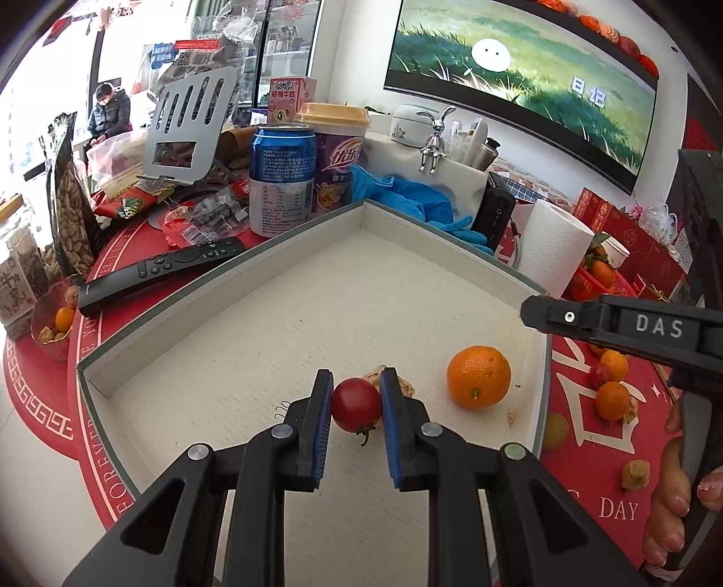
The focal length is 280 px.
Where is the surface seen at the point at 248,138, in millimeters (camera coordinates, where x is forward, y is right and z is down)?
(294, -138, -222)

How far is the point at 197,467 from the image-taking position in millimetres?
57

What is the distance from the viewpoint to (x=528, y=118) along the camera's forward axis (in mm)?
1168

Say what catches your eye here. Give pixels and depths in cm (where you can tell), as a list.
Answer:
- walnut (375, 377)
- grey-rimmed white tray (217, 289): 15.4 cm
- red cherry tomato (356, 404): 10.4 cm
- orange (478, 377): 13.2 cm
- blue can (283, 181): 21.8 cm

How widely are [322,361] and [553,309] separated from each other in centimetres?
13.4

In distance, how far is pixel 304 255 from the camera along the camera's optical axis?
22.4cm

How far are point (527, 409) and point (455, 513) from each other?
0.123 m

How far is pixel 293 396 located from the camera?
5.51 inches

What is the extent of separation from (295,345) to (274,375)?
0.081 ft

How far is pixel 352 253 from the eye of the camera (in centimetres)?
25.1

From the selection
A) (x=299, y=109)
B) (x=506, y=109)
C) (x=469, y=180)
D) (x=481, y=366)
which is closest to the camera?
(x=481, y=366)

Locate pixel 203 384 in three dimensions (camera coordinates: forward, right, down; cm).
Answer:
(13.3, -8.3, 4.2)

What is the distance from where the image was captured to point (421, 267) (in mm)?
256

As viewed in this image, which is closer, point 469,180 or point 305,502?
point 305,502

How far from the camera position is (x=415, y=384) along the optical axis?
15.9cm

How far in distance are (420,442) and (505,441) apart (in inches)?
4.06

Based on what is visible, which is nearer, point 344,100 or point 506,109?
point 506,109

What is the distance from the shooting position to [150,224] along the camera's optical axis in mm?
258
